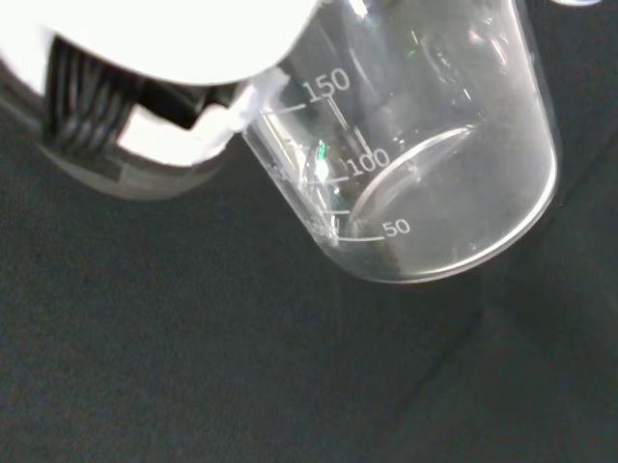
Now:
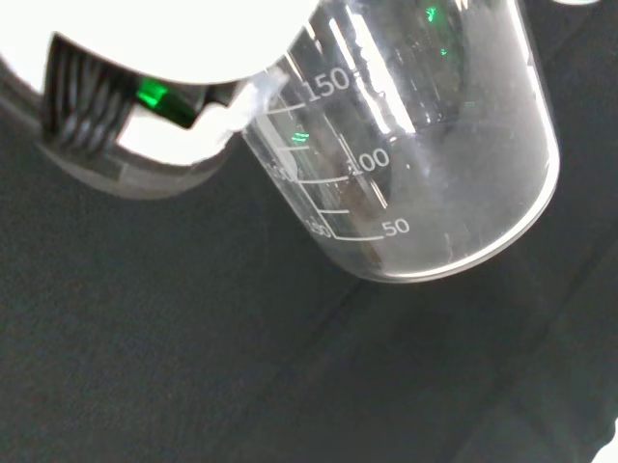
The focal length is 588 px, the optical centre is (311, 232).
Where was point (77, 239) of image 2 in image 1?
[123, 291]
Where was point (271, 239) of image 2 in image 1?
[323, 292]
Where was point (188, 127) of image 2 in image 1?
[189, 128]
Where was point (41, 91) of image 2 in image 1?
[41, 92]
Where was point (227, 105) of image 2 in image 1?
[228, 106]
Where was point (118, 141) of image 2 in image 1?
[118, 142]
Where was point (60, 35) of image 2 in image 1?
[61, 36]
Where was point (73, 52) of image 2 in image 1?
[74, 53]
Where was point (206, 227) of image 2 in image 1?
[253, 278]
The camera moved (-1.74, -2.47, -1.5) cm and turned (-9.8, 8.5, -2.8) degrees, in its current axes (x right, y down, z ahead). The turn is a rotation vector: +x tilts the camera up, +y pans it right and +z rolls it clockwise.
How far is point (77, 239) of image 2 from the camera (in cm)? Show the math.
Same point in image 1: (123, 291)
Lens distortion: small
Without the rotation = (123, 291) rotated by (9.8, -8.5, 2.8) degrees = (21, 178)
Disparity in y = 178 - 239 = -61 px
Pixels from centre = 178 - 232 = -54 px
Depth = (focal length * move down - pixels from centre * move ahead) / disparity = (588 * (-2.47) - (-54) * (-1.5)) / (-61) = (-1452.36 - 81) / (-61) = -1533.36 / (-61) = 25.1 cm
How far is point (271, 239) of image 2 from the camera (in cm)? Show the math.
Same point in image 1: (323, 292)
Lens distortion: small
Without the rotation = (323, 292) rotated by (9.8, -8.5, 2.8) degrees = (235, 189)
Disparity in y = 189 - 239 = -50 px
Pixels from centre = 189 - 232 = -43 px
Depth = (focal length * move down - pixels from centre * move ahead) / disparity = (588 * (-2.47) - (-43) * (-1.5)) / (-50) = (-1452.36 - 64.5) / (-50) = -1516.86 / (-50) = 30.3 cm
